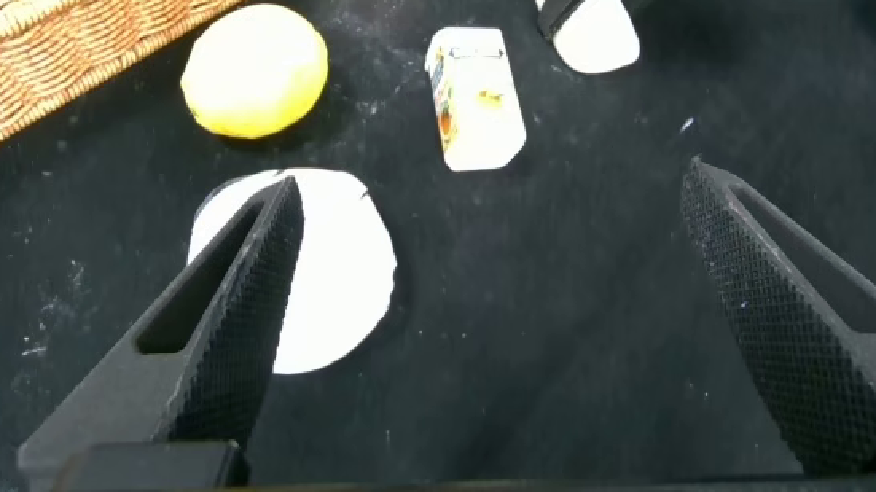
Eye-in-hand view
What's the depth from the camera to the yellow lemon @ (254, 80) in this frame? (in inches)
about 10.3 in
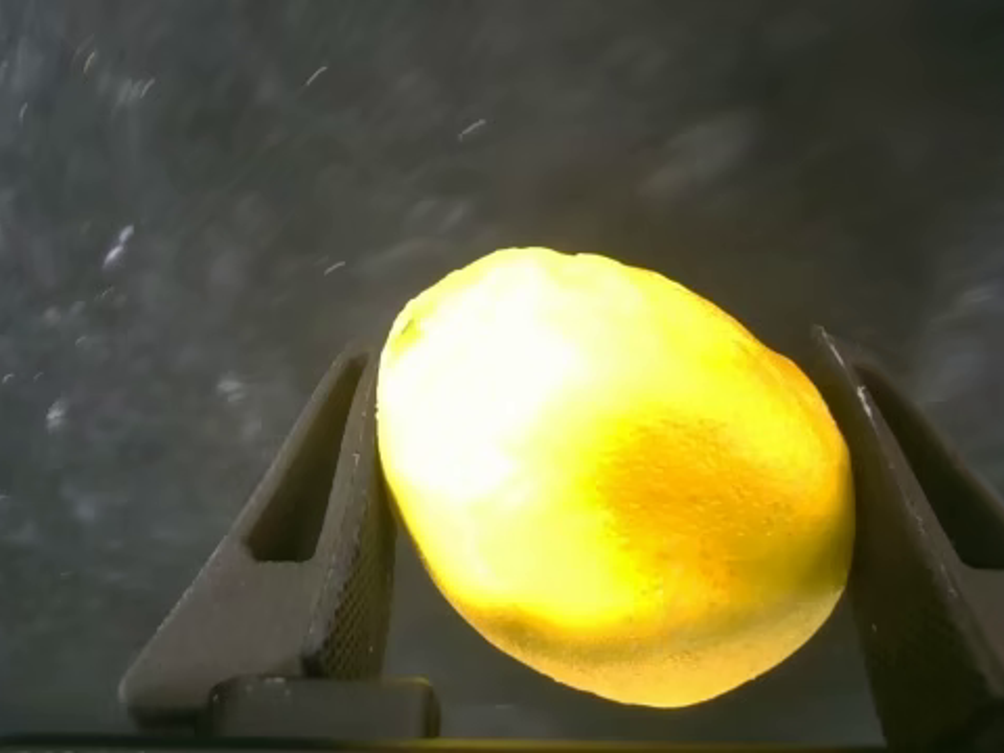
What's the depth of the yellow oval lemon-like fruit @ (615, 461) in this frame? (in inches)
about 3.3 in
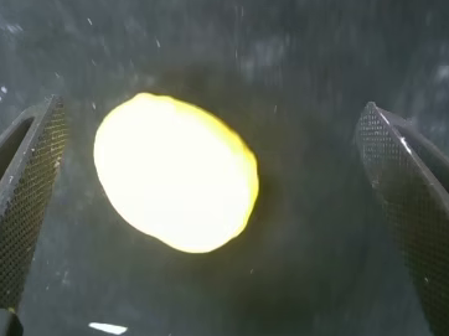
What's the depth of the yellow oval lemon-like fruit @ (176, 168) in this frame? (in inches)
about 6.8 in
